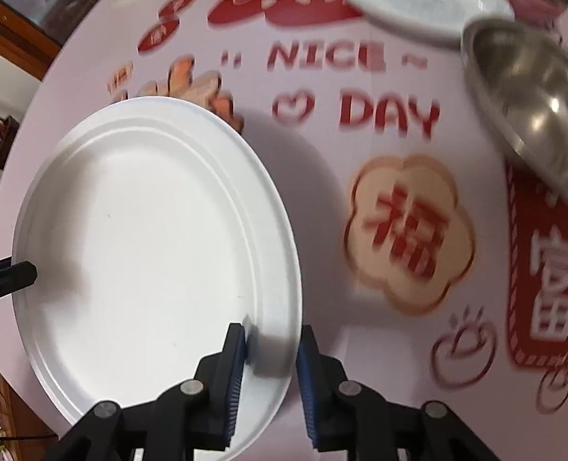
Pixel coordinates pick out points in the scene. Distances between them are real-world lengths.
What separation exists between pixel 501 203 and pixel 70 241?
11.35 inches

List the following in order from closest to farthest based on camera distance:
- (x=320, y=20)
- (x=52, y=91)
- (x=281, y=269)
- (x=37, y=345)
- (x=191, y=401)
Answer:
(x=191, y=401), (x=281, y=269), (x=37, y=345), (x=320, y=20), (x=52, y=91)

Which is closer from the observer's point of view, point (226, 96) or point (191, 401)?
point (191, 401)

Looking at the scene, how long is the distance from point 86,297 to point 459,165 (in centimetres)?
25.6

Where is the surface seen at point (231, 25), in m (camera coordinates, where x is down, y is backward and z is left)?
(-0.205, -0.229, 0.047)

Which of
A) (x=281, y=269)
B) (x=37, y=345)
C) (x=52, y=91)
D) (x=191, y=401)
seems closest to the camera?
(x=191, y=401)

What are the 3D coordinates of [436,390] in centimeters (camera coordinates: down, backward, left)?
(9.0, -13.1, -9.1)

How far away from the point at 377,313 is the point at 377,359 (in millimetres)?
26

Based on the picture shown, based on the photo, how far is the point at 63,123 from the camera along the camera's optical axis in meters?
0.27

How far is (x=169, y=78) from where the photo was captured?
0.23 meters

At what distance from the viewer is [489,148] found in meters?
0.15

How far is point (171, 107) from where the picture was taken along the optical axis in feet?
0.43

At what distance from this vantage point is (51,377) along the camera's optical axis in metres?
0.14

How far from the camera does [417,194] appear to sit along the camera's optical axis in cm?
15.8

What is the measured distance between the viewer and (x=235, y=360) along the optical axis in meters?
0.09

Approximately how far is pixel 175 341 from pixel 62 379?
4.72 inches

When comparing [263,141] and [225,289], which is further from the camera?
[263,141]

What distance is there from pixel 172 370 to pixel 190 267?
58 mm

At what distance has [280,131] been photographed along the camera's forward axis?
0.19 m

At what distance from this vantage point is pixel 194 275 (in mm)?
137

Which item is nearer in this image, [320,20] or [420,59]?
[420,59]

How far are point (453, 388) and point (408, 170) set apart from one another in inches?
5.27

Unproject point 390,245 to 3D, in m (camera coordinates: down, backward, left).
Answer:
(0.008, -0.156, -0.061)
